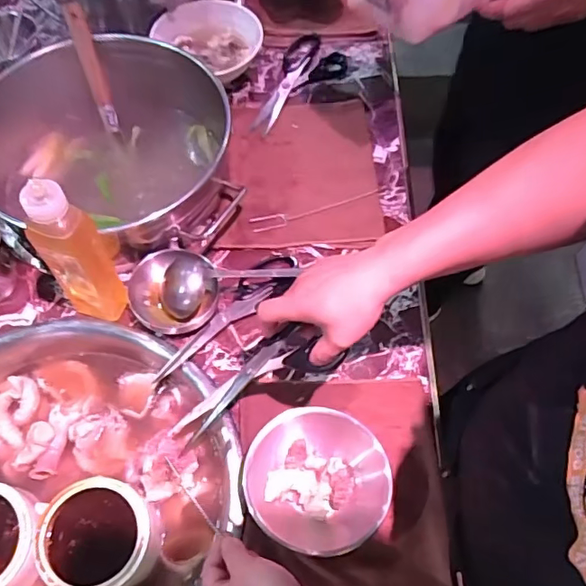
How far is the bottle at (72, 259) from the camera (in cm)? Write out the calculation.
Edge pixels: (28, 179), (119, 320)
Physical span ≈ 19.3 cm
Span in pixels = √((119 - 28)² + (320 - 179)²) = 168 px
Focal length ≈ 510 px
Distance = focal length × physical span / span in pixels = 510 × 19.3 / 168 = 58.6 cm
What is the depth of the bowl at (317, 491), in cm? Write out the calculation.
Edge pixels: (240, 481), (393, 481)
Physical span ≈ 16.7 cm
Span in pixels = 393 - 240 = 153 px
Distance = focal length × physical span / span in pixels = 510 × 16.7 / 153 = 55.7 cm
